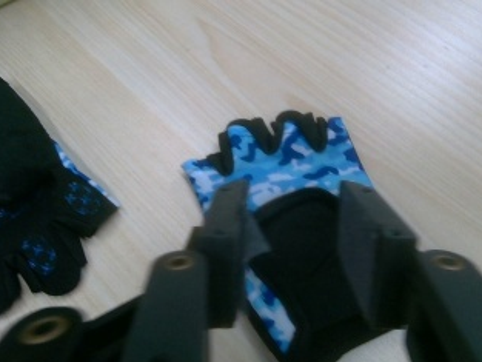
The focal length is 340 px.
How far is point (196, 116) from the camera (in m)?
0.194
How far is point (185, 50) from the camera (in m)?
0.215
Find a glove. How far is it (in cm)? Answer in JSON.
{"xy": [294, 162], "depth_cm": 17.2}
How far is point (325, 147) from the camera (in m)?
0.175
